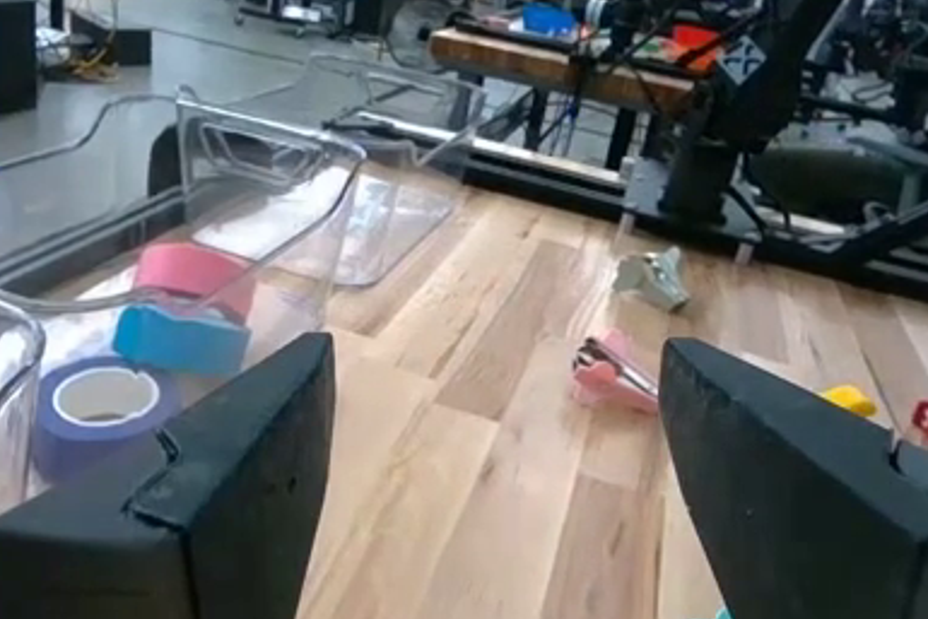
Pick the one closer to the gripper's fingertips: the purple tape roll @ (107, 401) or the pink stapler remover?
the purple tape roll
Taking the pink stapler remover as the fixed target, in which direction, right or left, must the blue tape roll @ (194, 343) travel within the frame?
right
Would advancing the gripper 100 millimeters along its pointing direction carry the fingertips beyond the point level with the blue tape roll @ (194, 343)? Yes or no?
no
